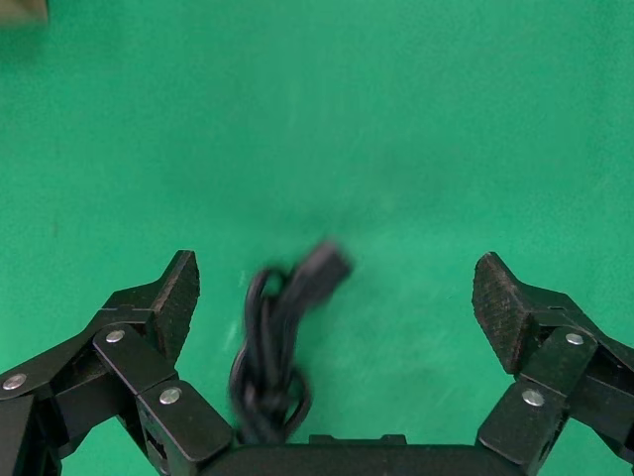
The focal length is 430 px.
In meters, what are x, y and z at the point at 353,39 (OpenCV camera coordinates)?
(0.019, -0.103, 0.225)

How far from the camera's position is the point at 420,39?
22.4 centimetres

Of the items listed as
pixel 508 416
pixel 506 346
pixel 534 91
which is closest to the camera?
pixel 508 416

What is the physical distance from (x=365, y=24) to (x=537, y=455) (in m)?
0.212

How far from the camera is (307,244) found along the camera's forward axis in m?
0.237

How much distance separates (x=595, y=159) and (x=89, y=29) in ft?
0.909

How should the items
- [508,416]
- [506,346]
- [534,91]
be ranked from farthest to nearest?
[534,91] > [506,346] > [508,416]

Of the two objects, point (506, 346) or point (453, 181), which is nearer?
point (506, 346)

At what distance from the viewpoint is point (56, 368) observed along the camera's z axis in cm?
9.6

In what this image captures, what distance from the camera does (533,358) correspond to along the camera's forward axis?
0.315 feet

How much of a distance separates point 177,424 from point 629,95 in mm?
260

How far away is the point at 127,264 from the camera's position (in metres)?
0.242

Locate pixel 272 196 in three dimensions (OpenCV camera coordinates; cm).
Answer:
(-2.4, -2.2, 23.5)

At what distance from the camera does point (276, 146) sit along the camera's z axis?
0.232 m

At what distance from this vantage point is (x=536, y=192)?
23.0cm

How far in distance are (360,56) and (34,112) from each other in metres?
0.181

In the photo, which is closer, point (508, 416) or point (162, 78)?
point (508, 416)

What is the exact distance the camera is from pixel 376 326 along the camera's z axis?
0.790 feet

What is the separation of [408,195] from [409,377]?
0.334 ft

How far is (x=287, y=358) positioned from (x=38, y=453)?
0.524 feet

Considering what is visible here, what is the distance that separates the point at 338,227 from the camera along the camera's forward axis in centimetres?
23.6

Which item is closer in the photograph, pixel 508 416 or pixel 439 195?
pixel 508 416

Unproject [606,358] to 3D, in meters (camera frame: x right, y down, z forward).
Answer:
(0.071, 0.030, 0.106)
